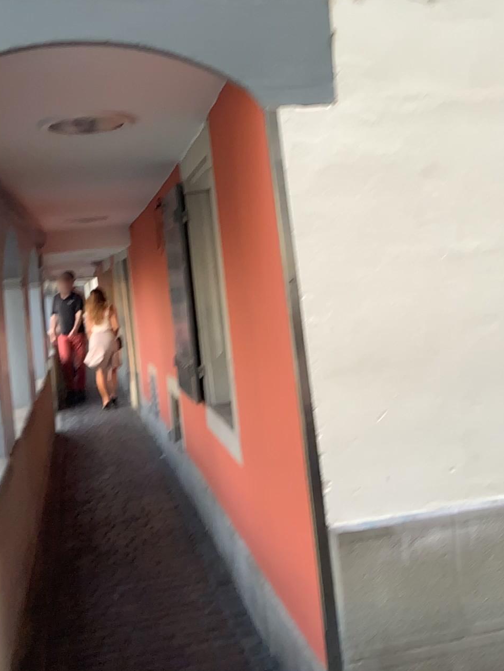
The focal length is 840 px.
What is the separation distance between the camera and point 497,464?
2650 mm

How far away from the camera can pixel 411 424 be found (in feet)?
8.50

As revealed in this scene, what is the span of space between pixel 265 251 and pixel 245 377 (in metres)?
0.61

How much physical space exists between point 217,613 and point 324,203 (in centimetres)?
215

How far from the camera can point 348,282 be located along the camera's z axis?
254 cm

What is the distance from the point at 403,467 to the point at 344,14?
4.59ft

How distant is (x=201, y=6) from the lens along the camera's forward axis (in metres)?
2.45

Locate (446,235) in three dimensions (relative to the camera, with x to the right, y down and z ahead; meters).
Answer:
(0.61, -0.31, 2.60)

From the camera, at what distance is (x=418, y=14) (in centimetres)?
255

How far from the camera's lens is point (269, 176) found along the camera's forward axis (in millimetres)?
2526

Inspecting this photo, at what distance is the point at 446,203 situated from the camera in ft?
8.53

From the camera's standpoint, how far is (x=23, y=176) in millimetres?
4424

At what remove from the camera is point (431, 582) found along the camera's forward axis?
259cm

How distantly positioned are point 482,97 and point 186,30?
0.95 meters

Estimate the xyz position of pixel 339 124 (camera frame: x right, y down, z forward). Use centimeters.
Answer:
(27, -64, 253)

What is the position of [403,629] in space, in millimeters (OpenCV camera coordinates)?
(455, 882, 2576)

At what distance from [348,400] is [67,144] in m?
2.05
